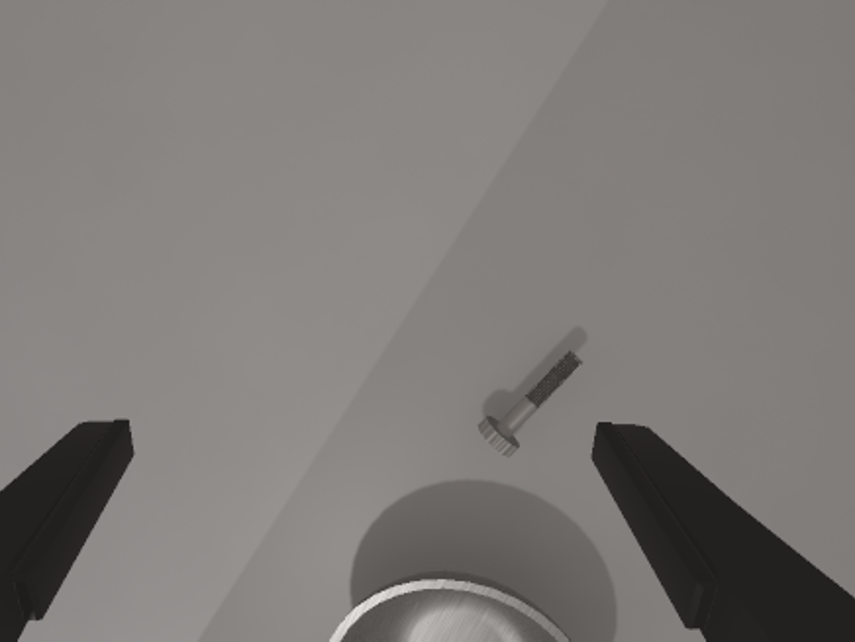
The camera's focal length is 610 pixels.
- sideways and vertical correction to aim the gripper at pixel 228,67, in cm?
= left: 4.7, up: 4.9
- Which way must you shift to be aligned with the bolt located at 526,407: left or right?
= right
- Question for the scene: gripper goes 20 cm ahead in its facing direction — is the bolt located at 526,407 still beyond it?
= Nope.
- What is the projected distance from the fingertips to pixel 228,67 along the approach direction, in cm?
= 14.6
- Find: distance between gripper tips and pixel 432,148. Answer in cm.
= 13.1
